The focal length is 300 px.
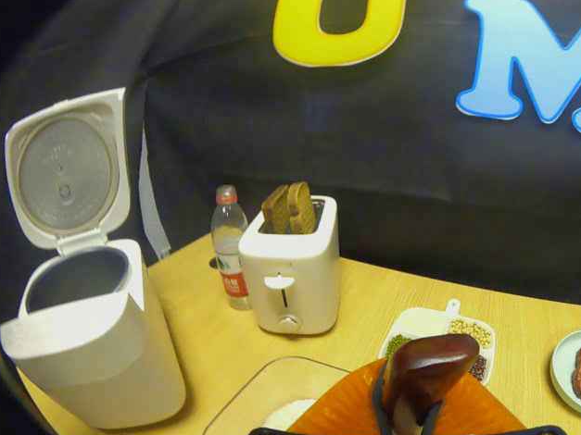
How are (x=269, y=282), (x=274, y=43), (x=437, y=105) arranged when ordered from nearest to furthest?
(x=269, y=282), (x=437, y=105), (x=274, y=43)

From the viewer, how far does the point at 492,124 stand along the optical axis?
37.4cm

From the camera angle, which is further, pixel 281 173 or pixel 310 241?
pixel 281 173

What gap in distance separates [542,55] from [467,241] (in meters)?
0.41

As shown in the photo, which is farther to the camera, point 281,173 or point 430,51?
point 281,173

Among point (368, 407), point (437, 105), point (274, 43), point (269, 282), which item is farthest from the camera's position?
point (274, 43)

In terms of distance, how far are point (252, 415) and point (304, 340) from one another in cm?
15.8

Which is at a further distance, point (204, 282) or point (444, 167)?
point (204, 282)

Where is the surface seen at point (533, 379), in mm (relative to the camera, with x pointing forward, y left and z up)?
(237, -295, -252)

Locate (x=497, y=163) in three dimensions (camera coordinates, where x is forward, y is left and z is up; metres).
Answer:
(0.389, -0.325, 0.108)

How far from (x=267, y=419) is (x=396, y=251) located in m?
0.42

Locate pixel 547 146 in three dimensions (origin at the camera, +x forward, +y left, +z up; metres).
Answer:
(0.329, -0.391, 0.143)

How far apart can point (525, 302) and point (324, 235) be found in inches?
15.19

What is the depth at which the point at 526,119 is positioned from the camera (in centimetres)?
33.7

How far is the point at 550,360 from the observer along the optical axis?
23.6 cm

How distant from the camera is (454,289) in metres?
0.46

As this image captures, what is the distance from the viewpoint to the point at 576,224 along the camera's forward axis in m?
0.33

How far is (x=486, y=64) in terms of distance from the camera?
1.127 feet

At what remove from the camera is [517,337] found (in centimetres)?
31.6

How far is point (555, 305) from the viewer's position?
0.35 meters

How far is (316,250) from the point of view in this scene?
35.2 cm

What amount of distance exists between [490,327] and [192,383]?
1.486ft

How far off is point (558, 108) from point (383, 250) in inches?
17.60
